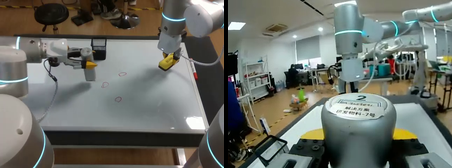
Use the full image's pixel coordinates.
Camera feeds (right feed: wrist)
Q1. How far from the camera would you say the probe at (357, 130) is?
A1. 0.06 m.

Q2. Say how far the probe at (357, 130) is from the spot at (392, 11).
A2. 4.22 m.

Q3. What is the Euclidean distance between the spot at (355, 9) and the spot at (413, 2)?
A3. 3.31 m.

